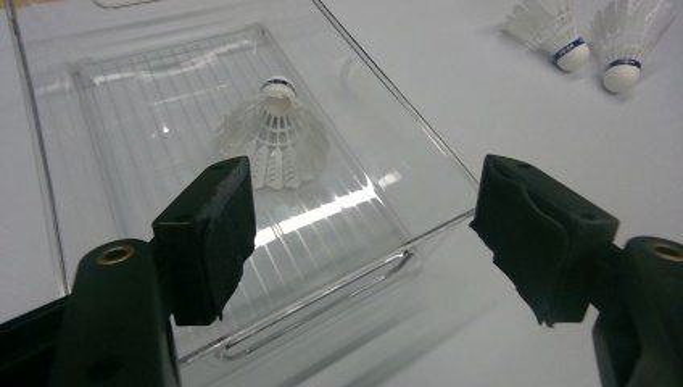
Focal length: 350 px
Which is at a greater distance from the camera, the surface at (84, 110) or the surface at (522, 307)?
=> The surface at (84, 110).
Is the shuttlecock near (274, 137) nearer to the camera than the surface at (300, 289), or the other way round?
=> The surface at (300, 289).
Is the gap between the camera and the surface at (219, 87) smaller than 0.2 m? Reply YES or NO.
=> NO.
